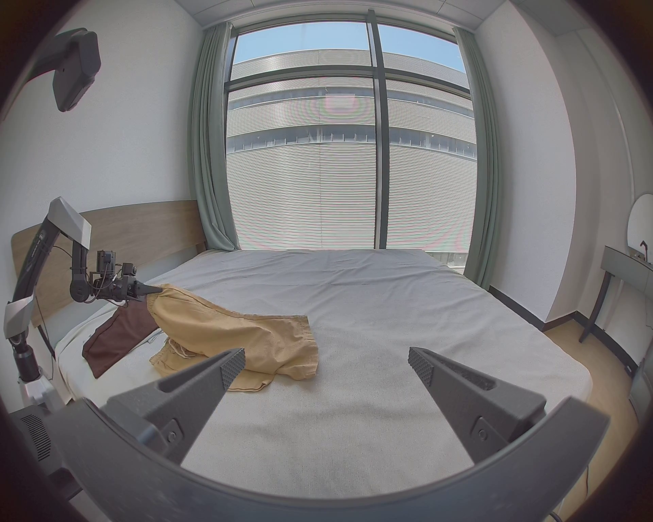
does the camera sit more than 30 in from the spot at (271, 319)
no

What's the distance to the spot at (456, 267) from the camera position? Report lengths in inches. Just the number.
58.5

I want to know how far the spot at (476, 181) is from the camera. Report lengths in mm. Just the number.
1242

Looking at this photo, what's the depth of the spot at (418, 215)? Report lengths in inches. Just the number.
54.6

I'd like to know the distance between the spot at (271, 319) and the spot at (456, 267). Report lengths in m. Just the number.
1.769

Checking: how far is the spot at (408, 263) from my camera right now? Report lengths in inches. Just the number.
43.2

